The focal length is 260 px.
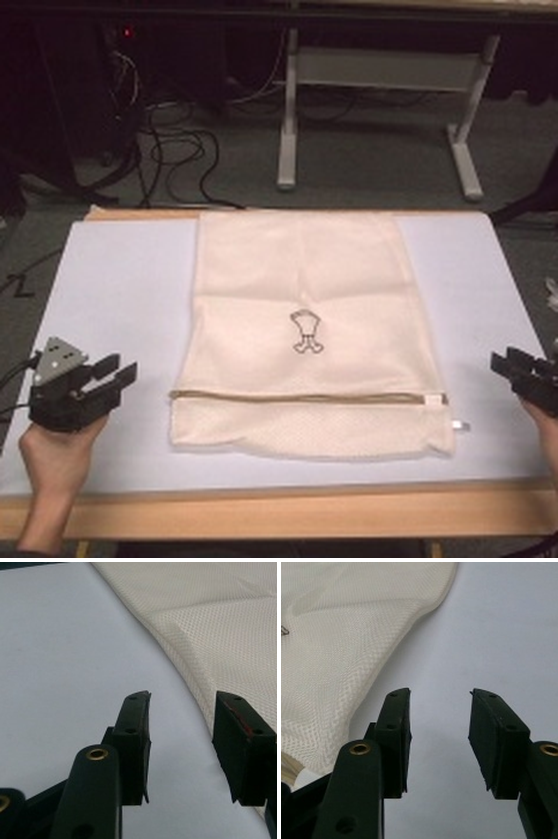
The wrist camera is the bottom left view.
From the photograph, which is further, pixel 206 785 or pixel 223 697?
pixel 206 785

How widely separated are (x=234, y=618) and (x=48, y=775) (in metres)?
0.246

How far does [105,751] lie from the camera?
73 millimetres

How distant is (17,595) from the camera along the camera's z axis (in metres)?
0.326

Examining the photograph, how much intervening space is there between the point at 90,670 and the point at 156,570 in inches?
8.60

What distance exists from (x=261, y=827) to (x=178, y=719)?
0.097 meters

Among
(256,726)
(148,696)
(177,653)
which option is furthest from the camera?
(177,653)

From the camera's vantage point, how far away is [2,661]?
0.824 feet

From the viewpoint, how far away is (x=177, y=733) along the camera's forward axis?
207 millimetres

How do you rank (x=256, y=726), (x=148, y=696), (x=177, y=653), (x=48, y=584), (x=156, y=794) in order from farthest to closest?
(x=48, y=584) > (x=177, y=653) > (x=156, y=794) > (x=148, y=696) > (x=256, y=726)

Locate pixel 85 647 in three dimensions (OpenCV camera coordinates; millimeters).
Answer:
(-53, -54, 269)

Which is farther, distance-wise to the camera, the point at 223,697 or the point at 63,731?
the point at 63,731

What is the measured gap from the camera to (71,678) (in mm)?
241

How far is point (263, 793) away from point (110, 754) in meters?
0.048

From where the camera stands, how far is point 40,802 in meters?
0.064

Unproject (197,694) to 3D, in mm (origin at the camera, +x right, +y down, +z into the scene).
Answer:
(52, -5, 227)

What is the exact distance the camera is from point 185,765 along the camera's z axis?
0.623 feet

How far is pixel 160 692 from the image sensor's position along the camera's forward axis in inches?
9.23

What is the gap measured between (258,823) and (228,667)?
0.471 feet

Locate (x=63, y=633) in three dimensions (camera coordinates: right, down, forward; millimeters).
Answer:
(-78, -71, 282)

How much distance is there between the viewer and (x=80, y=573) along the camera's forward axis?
37.0 centimetres

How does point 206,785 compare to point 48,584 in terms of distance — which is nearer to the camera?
point 206,785

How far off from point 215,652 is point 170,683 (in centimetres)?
6.3
